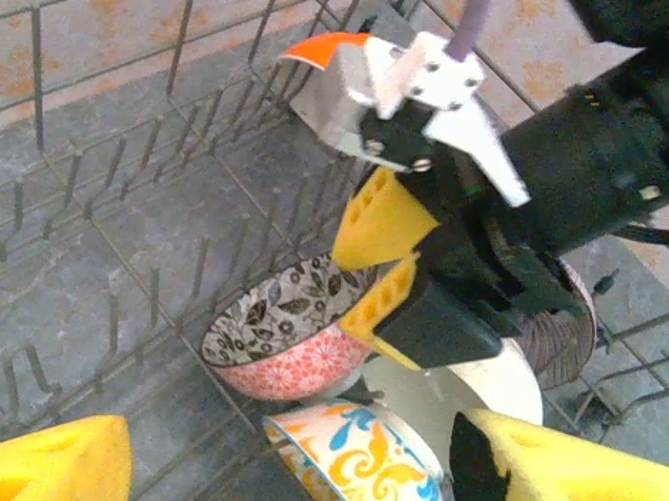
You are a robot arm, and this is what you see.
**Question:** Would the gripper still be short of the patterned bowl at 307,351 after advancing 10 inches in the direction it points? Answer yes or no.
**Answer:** No.

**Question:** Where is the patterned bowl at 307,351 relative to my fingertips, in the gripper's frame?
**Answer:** 0.3 inches right; 4.1 inches down; 6.2 inches forward.

